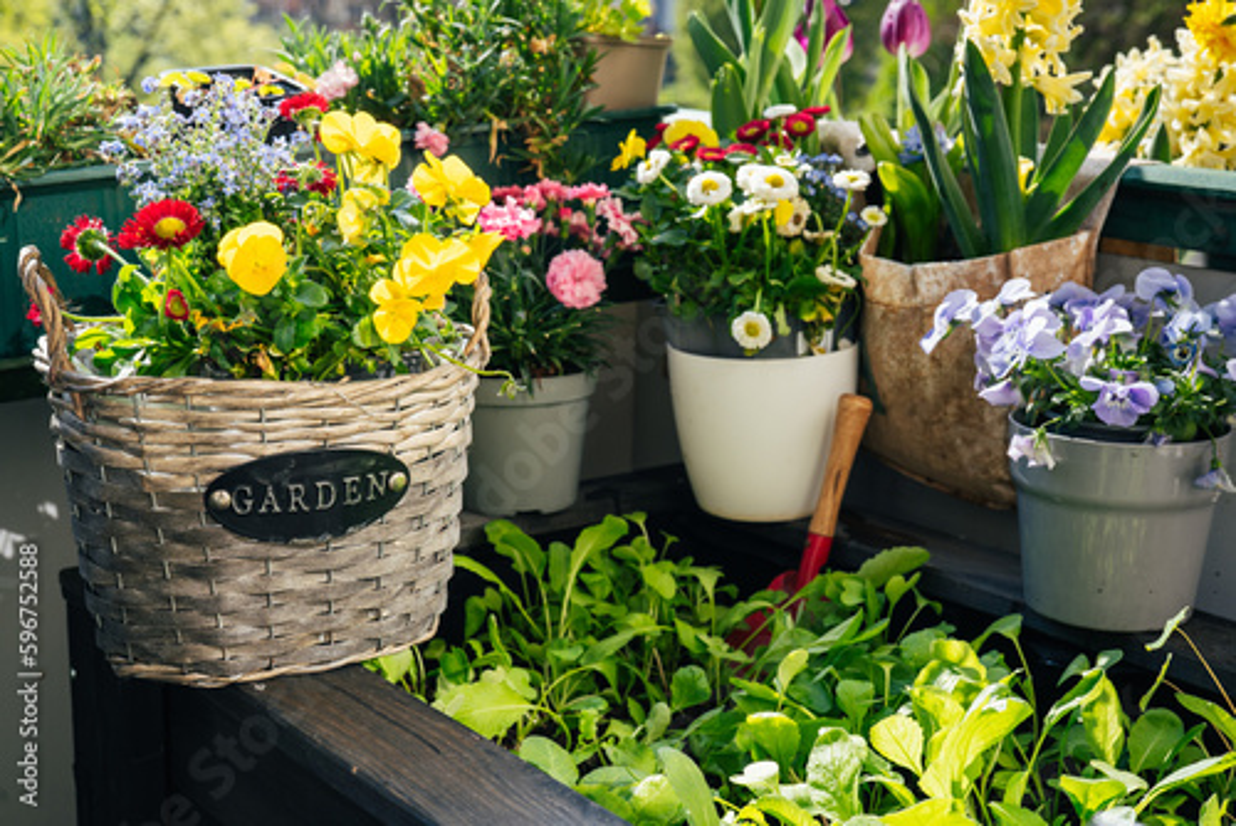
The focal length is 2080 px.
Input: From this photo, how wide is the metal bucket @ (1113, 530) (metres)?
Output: 0.168 m
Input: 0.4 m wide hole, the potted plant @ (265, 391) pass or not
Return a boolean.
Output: True
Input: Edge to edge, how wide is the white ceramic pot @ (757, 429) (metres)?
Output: I'd say 0.157 m.
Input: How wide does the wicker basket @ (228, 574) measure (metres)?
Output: 0.242 m or so.
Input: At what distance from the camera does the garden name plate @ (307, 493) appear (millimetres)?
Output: It's about 1260 mm away.
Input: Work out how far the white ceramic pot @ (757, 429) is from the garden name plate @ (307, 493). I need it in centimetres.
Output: They're about 43.2 cm apart.
